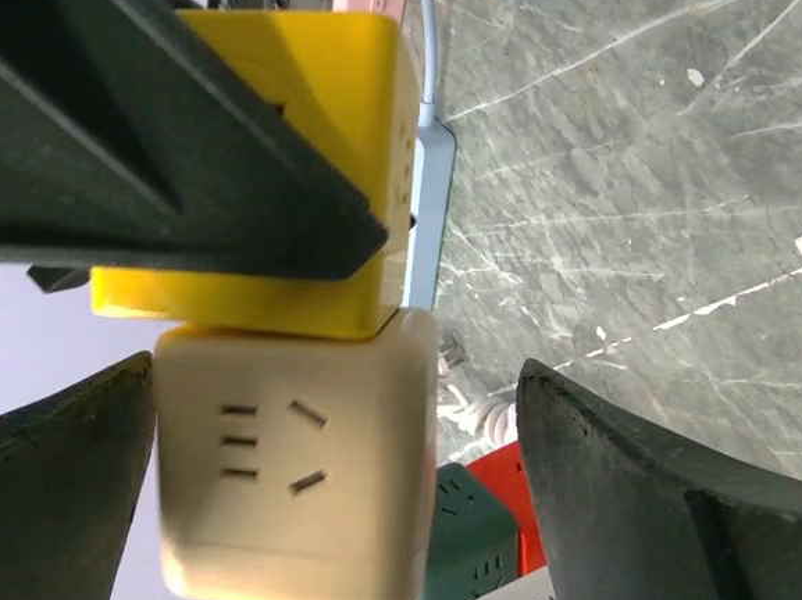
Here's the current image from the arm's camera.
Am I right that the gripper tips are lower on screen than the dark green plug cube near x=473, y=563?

No.

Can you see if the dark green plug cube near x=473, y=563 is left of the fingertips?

No

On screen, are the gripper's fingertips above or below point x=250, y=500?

In the frame, the gripper's fingertips are above point x=250, y=500.

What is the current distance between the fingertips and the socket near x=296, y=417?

3.5 cm, roughly.

